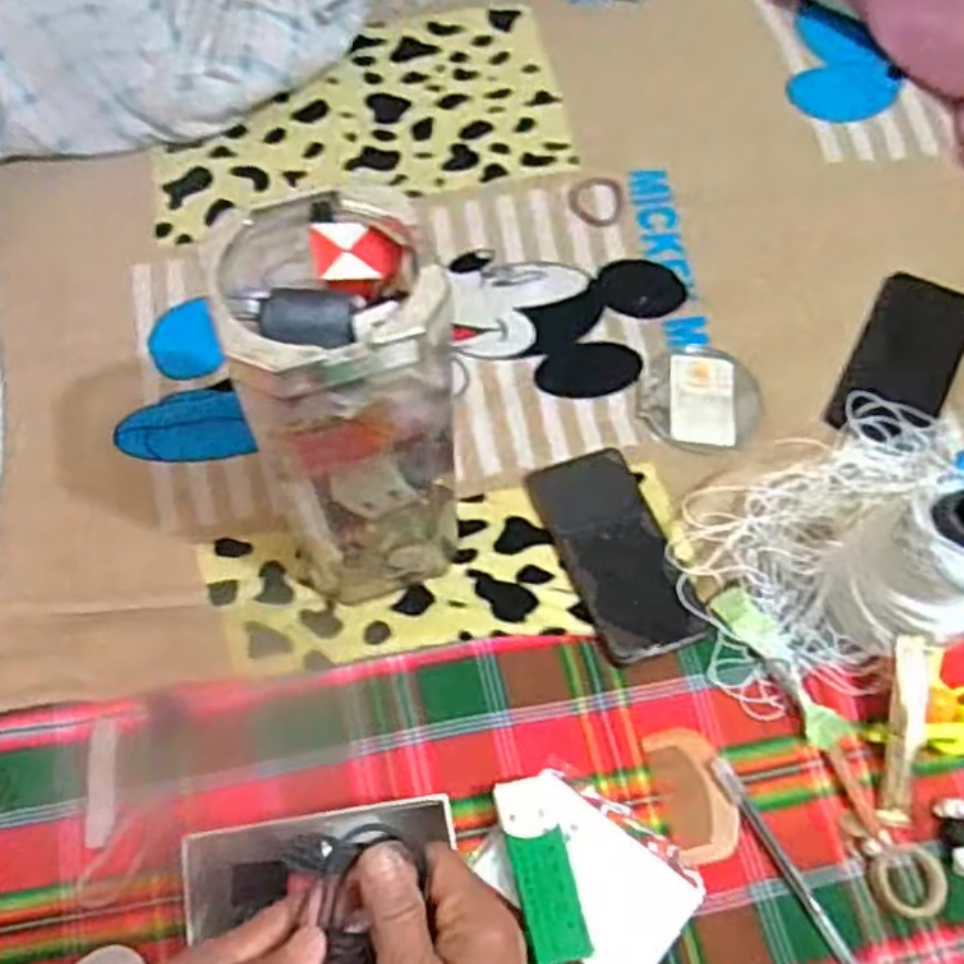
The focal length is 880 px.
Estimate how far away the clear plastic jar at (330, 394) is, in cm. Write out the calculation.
Edge pixels: (301, 195), (409, 586)
True size across the line of sight ≈ 24.6 cm
Size in pixels = sqrt((409 - 301)^2 + (586 - 195)^2) = 406 px
Distance = focal length * true size / size in pixels = 880 * 24.6 / 406 = 53.3 cm
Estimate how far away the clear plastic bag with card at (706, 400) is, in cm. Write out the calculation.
Edge pixels: (637, 400), (761, 400)
True size across the line of sight ≈ 9.7 cm
Size in pixels = 761 - 637 = 124 px
Distance = focal length * true size / size in pixels = 880 * 9.7 / 124 = 68.8 cm
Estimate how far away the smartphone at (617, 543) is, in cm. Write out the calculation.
Edge pixels: (569, 460), (662, 655)
True size across the line of sight ≈ 15.7 cm
Size in pixels = sqrt((662 - 569)^2 + (655 - 460)^2) = 216 px
Distance = focal length * true size / size in pixels = 880 * 15.7 / 216 = 64.0 cm
